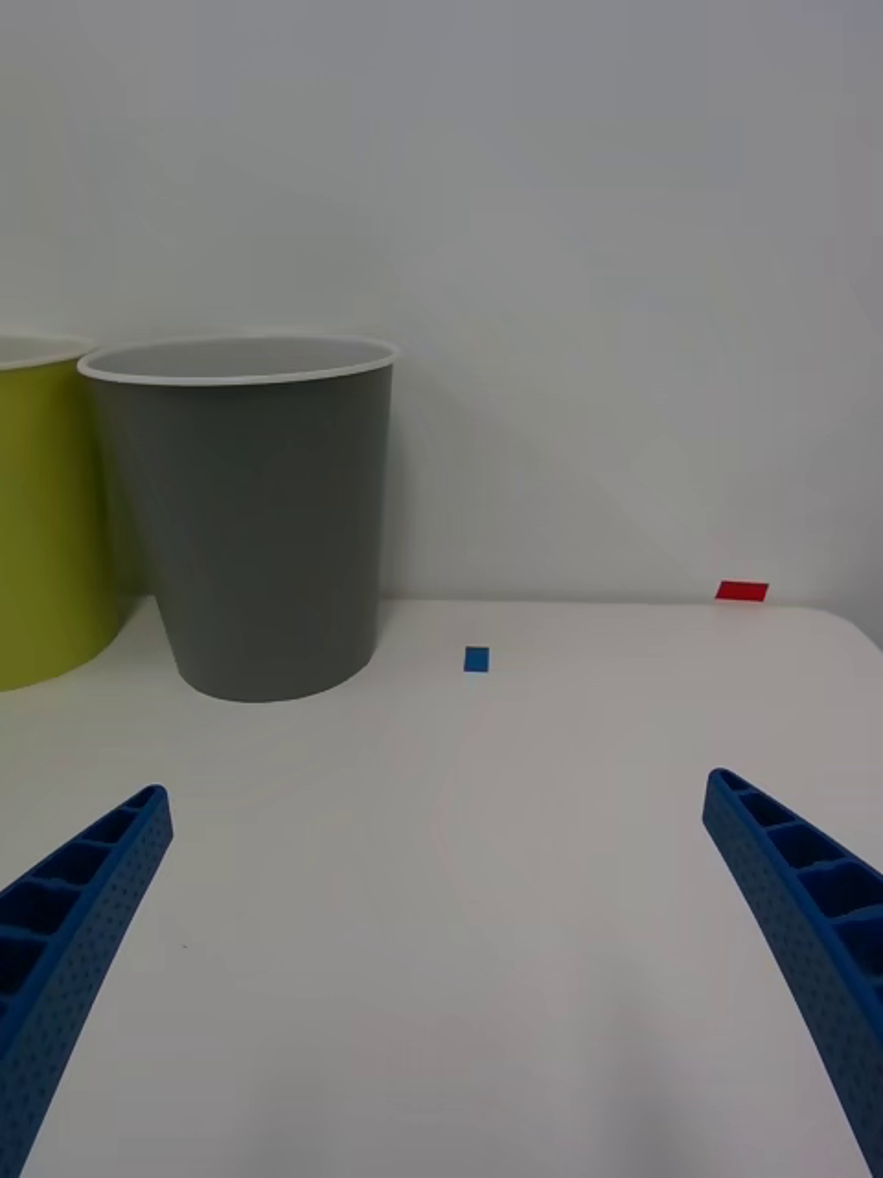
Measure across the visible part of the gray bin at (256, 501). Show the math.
True span ≈ 28.4 cm
Opposite edges: (238, 337), (238, 700)
Span in pixels = 700 - 337 = 363 px
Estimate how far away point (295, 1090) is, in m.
0.28
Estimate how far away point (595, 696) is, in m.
0.52
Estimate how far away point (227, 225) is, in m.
0.54
